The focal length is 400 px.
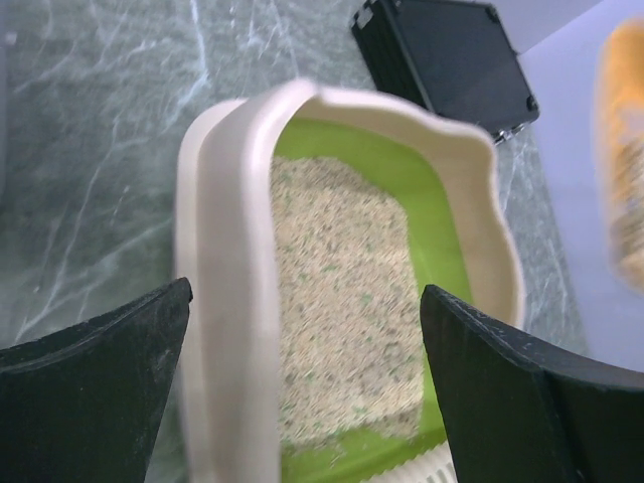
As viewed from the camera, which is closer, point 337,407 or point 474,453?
point 474,453

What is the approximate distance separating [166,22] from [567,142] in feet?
2.317

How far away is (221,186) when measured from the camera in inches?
8.82

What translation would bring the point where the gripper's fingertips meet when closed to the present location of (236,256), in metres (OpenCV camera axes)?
(-0.038, -0.011, 0.057)

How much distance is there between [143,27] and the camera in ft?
1.150

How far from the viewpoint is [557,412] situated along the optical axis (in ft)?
0.206

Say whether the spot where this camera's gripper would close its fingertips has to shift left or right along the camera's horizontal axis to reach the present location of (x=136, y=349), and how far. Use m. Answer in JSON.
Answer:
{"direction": "left", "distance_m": 0.044}

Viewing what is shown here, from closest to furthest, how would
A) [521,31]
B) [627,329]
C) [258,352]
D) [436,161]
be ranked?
[258,352]
[436,161]
[627,329]
[521,31]

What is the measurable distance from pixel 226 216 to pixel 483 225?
0.791 ft

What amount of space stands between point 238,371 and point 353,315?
0.195 metres

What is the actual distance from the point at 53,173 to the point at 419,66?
0.397m

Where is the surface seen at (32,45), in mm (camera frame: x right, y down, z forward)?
(-218, -150, 296)

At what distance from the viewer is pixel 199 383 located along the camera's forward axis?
8.72 inches

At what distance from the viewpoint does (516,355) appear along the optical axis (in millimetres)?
81

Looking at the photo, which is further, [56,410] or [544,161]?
[544,161]

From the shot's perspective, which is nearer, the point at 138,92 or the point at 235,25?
the point at 138,92

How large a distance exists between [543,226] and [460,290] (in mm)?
375

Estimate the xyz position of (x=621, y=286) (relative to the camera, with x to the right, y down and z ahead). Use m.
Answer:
(0.501, 0.070, 0.649)

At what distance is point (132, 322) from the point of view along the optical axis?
0.103m

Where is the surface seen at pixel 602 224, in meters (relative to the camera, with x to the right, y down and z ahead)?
(0.489, -0.033, 0.676)

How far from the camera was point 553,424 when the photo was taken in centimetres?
6.3

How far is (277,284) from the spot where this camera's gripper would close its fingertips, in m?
0.049

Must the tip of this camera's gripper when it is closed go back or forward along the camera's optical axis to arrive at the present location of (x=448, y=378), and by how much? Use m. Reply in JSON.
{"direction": "back", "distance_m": 0.034}

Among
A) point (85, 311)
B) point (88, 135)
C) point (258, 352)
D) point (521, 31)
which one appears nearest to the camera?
point (258, 352)

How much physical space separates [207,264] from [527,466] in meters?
0.189

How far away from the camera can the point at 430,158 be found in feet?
1.284

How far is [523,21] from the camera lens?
28.92 inches
